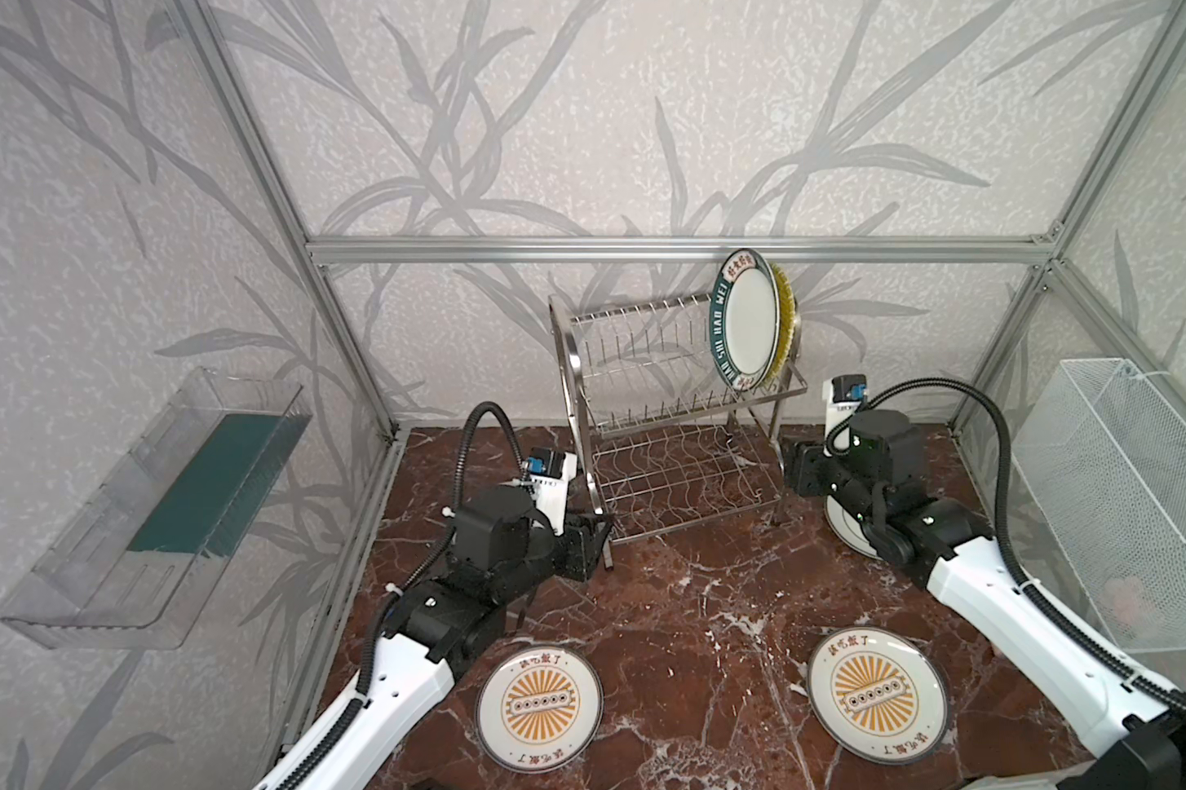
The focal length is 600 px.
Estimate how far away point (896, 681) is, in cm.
89.3
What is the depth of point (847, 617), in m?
0.967
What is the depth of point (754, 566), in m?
1.031
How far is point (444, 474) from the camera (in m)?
1.159
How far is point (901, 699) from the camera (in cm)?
87.1
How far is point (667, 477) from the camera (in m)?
1.083
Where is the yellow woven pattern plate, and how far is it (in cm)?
(790, 332), 80.8 cm
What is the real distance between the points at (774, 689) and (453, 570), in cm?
54.6
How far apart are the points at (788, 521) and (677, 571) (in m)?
0.231
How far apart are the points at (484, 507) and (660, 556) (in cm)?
53.3
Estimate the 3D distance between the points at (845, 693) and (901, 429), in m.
0.477
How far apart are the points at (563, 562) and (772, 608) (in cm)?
45.1
